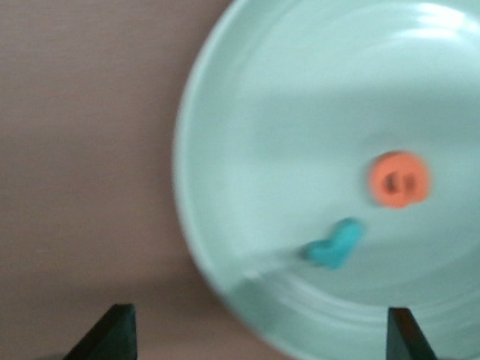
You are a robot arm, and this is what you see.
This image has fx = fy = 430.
> If we only count the gripper's forward direction, how far is the green plate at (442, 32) from the fingertips? Report lengths in centimeters. Roughly is fine.
3 cm
> Horizontal alignment with the green plate requires moving which way, left or right?
right
